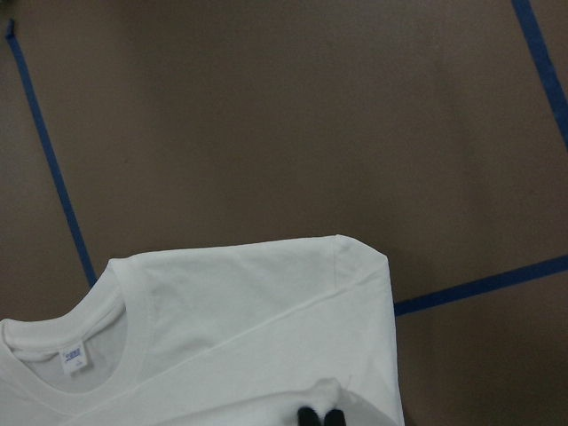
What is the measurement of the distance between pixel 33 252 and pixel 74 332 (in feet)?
0.28

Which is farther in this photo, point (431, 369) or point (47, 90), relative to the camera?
point (47, 90)

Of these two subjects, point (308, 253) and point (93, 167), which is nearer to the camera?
point (308, 253)

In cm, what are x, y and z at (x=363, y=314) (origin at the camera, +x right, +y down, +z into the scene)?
(5.5, 7.3, 29.0)

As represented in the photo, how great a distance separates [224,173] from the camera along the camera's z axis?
1.091ft

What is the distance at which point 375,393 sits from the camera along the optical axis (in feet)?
0.83

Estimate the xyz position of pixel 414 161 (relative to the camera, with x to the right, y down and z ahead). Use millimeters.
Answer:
(93, -36, 294)

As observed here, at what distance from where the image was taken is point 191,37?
0.34 metres

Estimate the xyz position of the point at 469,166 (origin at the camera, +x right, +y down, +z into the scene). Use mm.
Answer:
(128, -31, 285)

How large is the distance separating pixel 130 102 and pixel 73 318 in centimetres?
20.0

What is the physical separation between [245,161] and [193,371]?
179 mm

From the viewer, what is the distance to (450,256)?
29.1cm

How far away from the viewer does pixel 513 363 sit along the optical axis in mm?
284

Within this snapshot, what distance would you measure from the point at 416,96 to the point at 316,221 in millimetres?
116

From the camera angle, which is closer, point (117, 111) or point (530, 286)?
point (530, 286)

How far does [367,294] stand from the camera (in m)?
0.29

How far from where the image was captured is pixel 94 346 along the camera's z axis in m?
0.37

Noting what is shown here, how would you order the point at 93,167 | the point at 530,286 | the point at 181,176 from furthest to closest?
the point at 93,167, the point at 181,176, the point at 530,286

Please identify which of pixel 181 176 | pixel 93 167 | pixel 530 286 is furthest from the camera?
pixel 93 167

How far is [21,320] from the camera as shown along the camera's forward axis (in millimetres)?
397

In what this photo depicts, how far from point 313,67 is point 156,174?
157 mm

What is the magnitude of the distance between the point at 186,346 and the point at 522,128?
303mm

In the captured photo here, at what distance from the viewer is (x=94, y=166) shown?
36.5 centimetres
